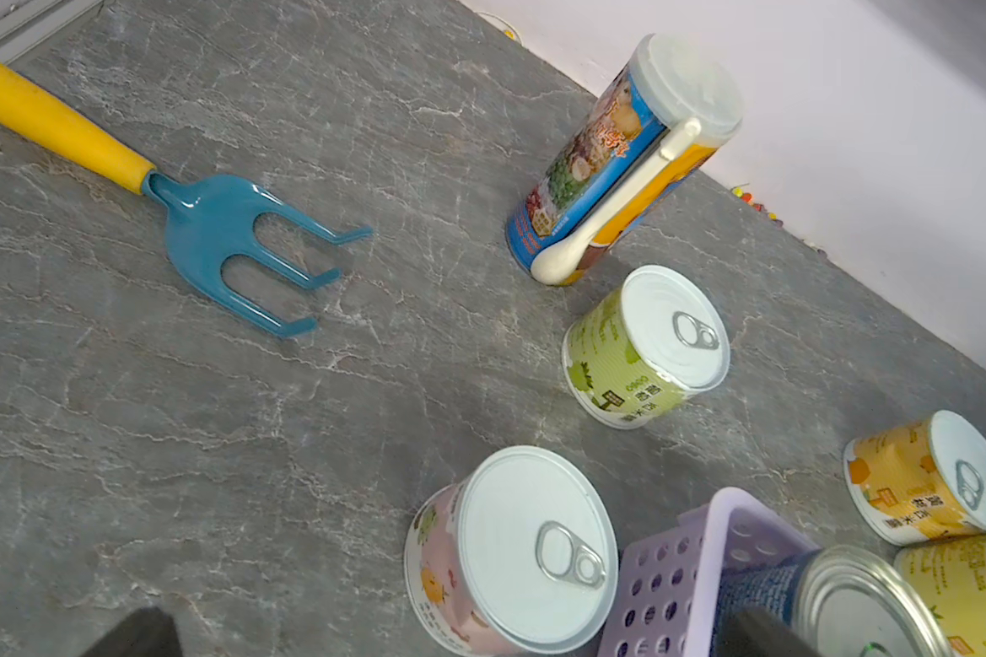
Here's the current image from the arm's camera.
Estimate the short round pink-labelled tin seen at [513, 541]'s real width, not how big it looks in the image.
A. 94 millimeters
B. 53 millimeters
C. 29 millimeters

A. 94 millimeters

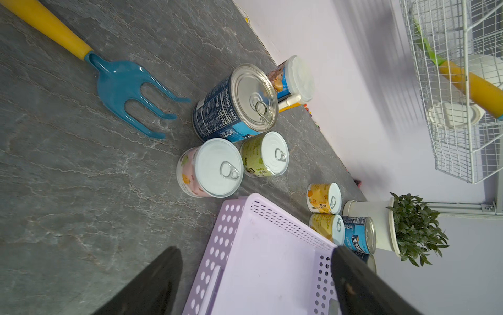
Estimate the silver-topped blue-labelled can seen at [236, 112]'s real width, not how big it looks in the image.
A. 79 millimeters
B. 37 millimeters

A. 79 millimeters

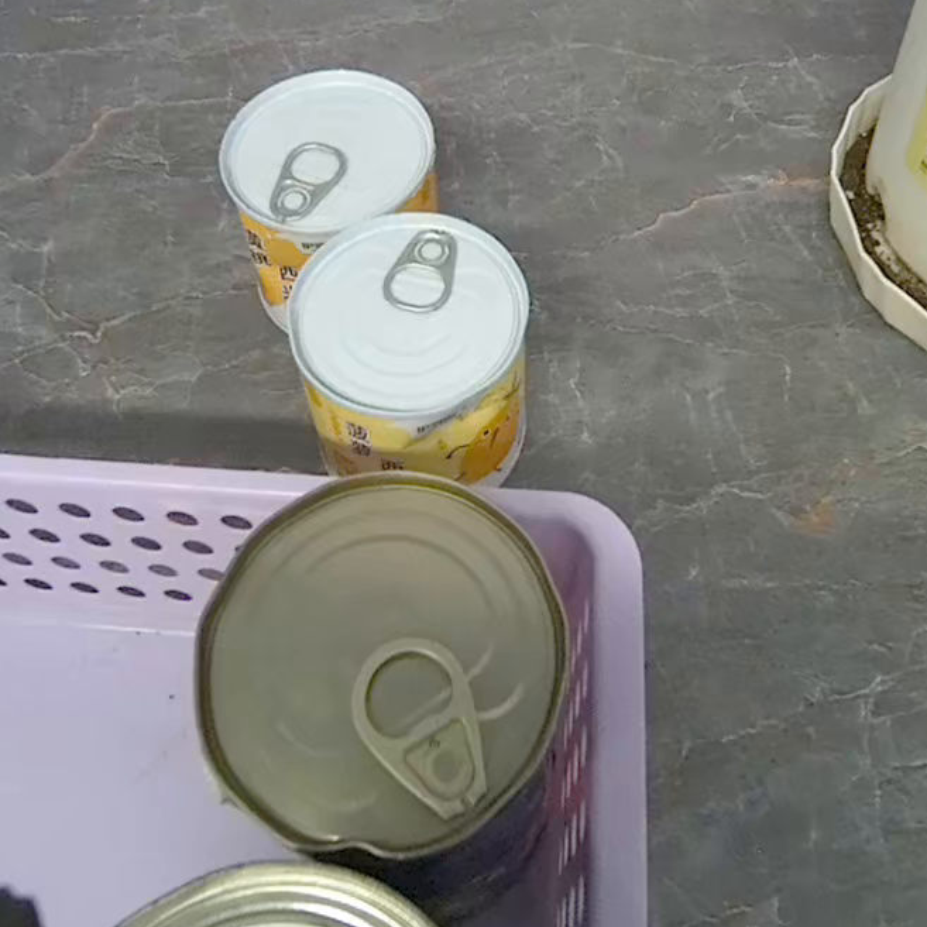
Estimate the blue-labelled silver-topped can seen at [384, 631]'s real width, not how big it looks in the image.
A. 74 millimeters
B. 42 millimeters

A. 74 millimeters

